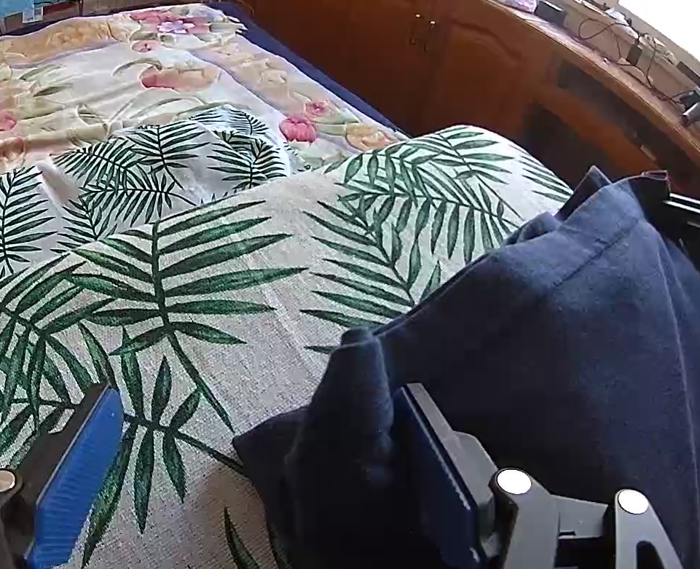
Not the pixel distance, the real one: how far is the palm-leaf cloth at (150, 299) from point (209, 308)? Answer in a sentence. The palm-leaf cloth at (150, 299) and point (209, 308) sit about 2.1 cm from each other.
